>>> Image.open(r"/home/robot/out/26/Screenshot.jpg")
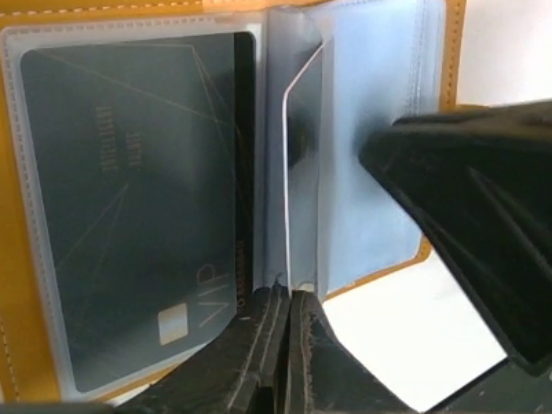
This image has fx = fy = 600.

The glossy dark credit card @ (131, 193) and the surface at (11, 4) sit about 4.7 centimeters from each other.
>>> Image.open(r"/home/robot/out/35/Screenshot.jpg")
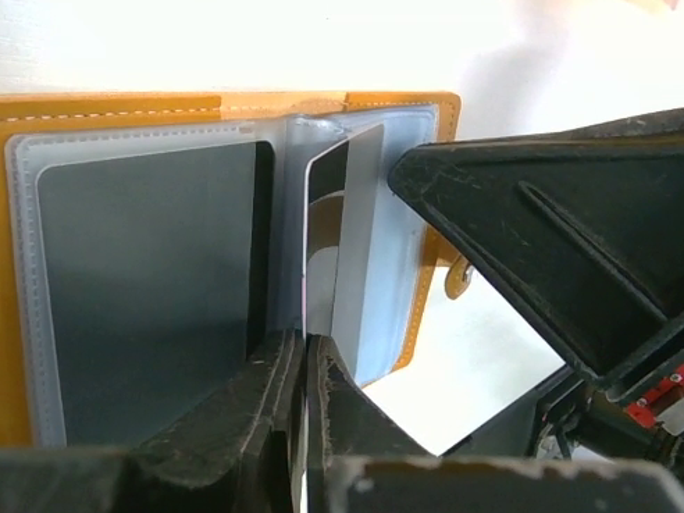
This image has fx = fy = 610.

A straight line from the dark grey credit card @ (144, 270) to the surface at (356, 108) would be 7.4 centimeters long.
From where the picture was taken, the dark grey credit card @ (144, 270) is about 12.6 centimeters away.
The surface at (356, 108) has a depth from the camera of 16.5 centimeters.
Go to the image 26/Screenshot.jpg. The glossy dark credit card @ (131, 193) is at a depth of 14.4 centimeters.
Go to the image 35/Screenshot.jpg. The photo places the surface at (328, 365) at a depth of 11.5 centimeters.
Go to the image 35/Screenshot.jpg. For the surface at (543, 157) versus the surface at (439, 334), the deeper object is the surface at (439, 334).
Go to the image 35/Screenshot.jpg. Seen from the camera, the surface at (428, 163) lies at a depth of 16.4 centimeters.
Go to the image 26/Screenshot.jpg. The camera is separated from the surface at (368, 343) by 23.7 centimeters.
